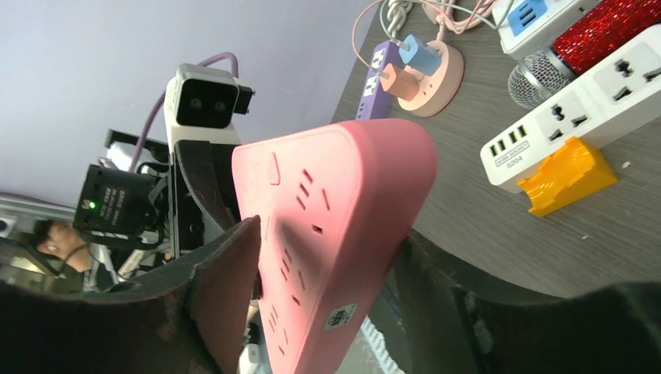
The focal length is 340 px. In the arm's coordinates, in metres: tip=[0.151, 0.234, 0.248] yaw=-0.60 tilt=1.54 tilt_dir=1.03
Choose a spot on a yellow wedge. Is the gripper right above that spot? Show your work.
Yellow wedge: pixel (566, 187)
Going straight down, the gripper lands at: (325, 226)
Offset right in the image ~ 0.020 m
Offset up in the image ~ 0.080 m
Image right, in the arm's axes = (cos(yaw), sin(yaw)) = (cos(-0.60), sin(-0.60)) = (0.825, -0.565)
Image up, in the arm's axes = (-sin(yaw), cos(yaw)) = (0.565, 0.825)
Move = offset right * image right + offset up * image up = 0.020 * (0.825, -0.565) + 0.080 * (0.565, 0.825) = (0.062, 0.055) m
New position = tip + move = (0.151, 0.234) + (0.062, 0.055) = (0.213, 0.289) m
Length of the move = sqrt(0.062**2 + 0.055**2) = 0.083 m
Lined up (within 0.02 m)? 0.083 >= 0.02, so no
